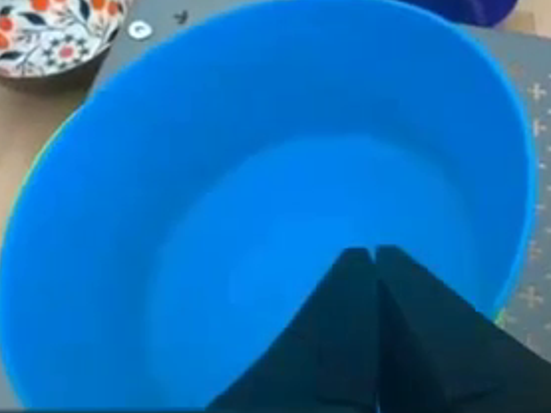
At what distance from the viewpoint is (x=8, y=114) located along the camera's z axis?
42.3 cm

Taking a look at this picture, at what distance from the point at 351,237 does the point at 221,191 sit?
3.8 cm

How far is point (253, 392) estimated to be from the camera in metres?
0.06

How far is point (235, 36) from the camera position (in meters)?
0.16

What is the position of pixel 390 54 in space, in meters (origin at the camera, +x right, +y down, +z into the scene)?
(0.027, -0.035, 0.147)

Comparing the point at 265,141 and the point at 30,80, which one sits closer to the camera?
the point at 265,141

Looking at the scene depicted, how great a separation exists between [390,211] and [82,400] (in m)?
0.08

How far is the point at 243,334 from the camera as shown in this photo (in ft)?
0.52

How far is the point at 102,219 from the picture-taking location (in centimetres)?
16.3

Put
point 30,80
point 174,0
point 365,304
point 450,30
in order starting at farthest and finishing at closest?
point 30,80, point 174,0, point 450,30, point 365,304

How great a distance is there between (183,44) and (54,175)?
0.04 metres

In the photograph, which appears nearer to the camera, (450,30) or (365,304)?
(365,304)

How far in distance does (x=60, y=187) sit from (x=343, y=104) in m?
0.07

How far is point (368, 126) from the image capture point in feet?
0.53

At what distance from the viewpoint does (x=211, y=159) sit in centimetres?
17.3

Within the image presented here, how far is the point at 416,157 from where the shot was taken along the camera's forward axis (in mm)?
155

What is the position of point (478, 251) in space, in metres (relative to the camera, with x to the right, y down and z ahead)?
(0.044, 0.010, 0.137)

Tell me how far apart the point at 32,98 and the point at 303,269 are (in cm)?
32.6

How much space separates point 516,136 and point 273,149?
0.07m

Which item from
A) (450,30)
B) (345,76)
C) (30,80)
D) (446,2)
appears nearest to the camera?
(450,30)

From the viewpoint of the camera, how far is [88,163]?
16.1 cm

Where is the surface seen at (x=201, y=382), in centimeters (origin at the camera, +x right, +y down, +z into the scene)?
(-1.7, 4.1, 15.4)

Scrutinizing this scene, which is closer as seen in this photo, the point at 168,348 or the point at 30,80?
the point at 168,348
